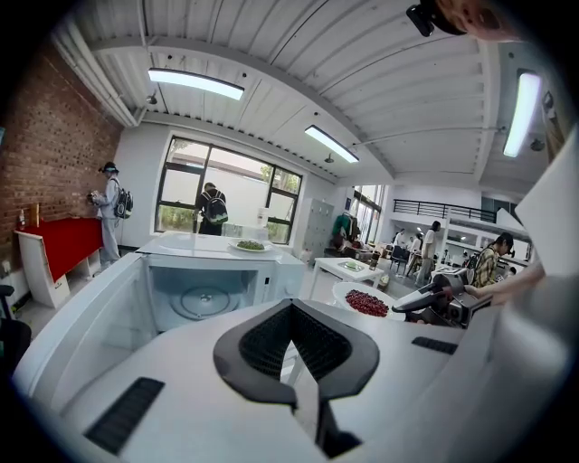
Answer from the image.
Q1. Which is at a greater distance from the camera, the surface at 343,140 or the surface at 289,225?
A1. Probably the surface at 289,225.

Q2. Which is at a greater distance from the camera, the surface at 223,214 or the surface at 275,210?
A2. Probably the surface at 275,210.

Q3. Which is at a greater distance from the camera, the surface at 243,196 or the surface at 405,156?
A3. Probably the surface at 243,196.

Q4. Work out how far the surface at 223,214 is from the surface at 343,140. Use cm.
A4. roughly 258 centimeters

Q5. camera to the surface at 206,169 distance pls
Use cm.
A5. Its depth is about 271 centimeters.

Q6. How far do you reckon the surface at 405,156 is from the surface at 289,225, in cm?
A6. Somewhere around 340 centimeters.

